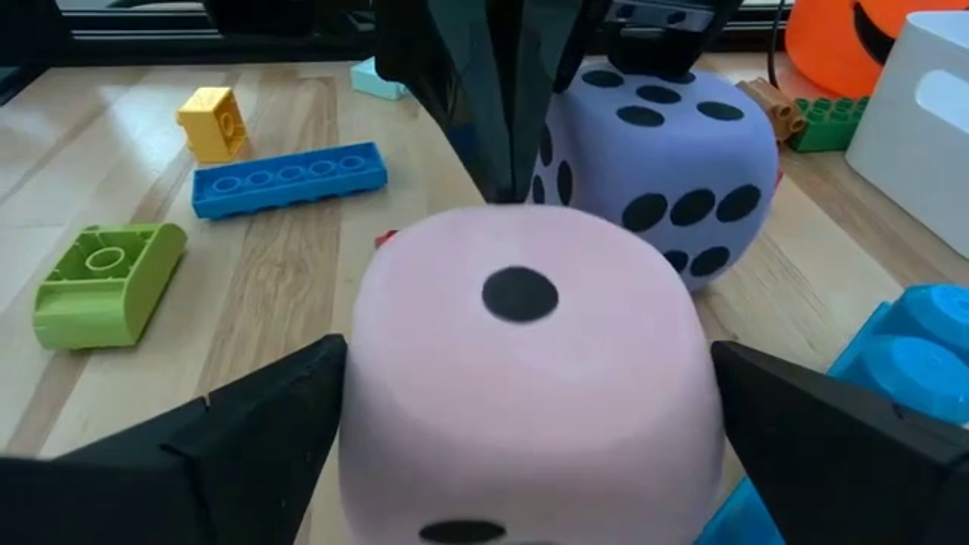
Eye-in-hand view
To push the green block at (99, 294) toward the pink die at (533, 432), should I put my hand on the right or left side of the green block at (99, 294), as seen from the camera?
left

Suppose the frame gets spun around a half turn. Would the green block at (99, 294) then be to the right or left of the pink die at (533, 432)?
right

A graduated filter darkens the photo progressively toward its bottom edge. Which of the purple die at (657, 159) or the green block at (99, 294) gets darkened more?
the green block

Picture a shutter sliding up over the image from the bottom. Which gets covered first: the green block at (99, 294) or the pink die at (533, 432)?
the pink die

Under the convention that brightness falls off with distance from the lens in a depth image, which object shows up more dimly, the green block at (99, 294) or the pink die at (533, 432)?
the green block

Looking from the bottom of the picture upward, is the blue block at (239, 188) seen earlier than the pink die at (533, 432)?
no

